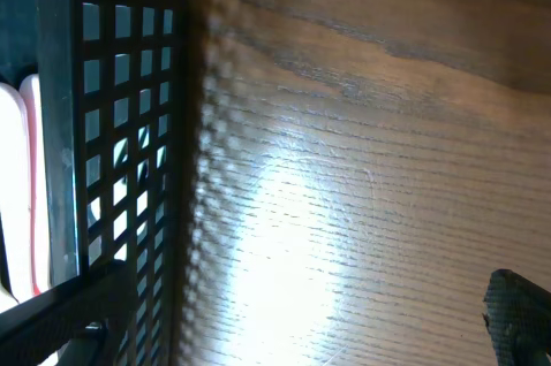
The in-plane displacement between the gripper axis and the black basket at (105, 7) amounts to 2.1 inches left and 2.6 inches up.
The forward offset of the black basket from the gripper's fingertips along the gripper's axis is 1.4 inches.
